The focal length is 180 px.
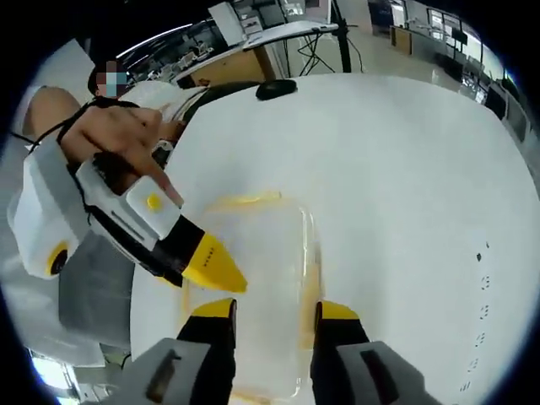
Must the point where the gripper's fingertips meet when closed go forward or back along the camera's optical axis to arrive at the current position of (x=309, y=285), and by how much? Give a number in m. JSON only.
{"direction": "forward", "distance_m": 0.054}

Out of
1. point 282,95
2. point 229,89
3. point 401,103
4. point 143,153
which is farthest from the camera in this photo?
point 229,89

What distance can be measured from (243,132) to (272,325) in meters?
0.333

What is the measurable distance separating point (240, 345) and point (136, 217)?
189 millimetres

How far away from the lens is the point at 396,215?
0.179 metres

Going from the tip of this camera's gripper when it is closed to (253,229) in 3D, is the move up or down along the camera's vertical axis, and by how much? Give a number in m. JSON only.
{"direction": "up", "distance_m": 0.038}

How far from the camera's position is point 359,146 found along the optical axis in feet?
0.769

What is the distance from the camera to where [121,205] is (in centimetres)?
6.3

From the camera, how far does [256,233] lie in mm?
227

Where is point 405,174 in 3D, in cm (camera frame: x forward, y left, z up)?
(19.4, -18.9, 6.0)

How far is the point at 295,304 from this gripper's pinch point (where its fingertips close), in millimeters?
66

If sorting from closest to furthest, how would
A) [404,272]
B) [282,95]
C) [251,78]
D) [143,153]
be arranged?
[143,153], [404,272], [282,95], [251,78]

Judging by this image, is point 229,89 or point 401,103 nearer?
point 401,103

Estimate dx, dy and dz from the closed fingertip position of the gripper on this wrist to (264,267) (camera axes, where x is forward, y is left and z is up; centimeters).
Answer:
(7.8, 2.0, -0.5)

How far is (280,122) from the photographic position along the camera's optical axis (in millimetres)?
307

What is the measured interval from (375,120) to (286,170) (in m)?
0.199

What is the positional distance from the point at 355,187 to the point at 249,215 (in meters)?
0.147

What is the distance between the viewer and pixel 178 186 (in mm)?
322

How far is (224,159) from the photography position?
308mm

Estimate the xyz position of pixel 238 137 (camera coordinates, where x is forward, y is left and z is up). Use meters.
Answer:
(0.324, 0.066, 0.156)

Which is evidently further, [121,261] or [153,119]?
[121,261]

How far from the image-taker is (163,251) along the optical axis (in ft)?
0.263

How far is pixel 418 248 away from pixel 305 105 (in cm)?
33.1

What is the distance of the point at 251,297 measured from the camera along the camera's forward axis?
0.194m

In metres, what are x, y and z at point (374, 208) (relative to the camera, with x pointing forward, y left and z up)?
(0.192, -0.126, 0.009)

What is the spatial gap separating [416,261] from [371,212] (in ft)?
0.278

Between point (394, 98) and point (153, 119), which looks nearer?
point (153, 119)
